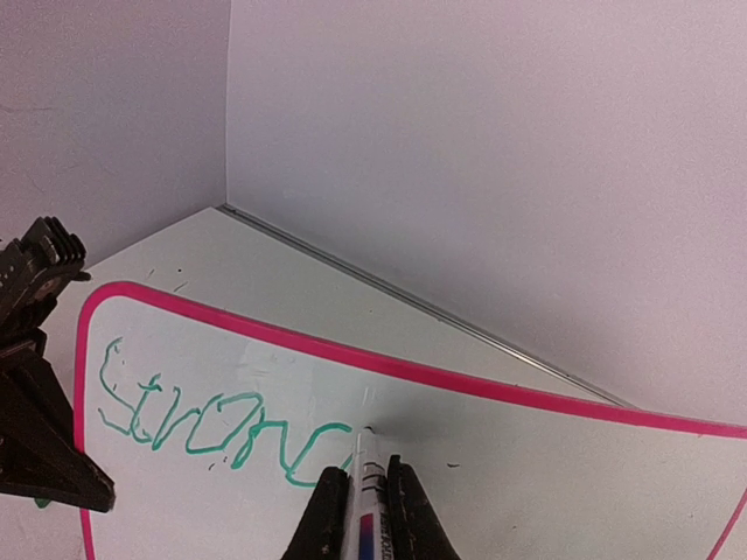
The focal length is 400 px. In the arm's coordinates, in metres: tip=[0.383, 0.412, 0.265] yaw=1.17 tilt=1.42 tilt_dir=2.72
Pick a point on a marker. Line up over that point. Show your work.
Marker: pixel (368, 480)
Spot straight below the gripper: (374, 481)
Offset right in the image ~ -0.004 m
Offset up in the image ~ -0.005 m
Image right, in the arm's axes = (cos(yaw), sin(yaw)) = (cos(1.17), sin(1.17)) = (0.390, 0.921)
Image up, in the arm's axes = (-sin(yaw), cos(yaw)) = (-0.921, 0.390)
Move = offset right * image right + offset up * image up = -0.004 * (0.390, 0.921) + (-0.005) * (-0.921, 0.390) = (0.003, -0.006) m
Target = tip + move = (0.383, 0.412) + (0.003, -0.006) = (0.386, 0.406) m
Distance to move = sqrt(0.003**2 + (-0.006)**2) = 0.007 m
Lined up to begin with (within 0.02 m)? 0.007 < 0.02, so yes
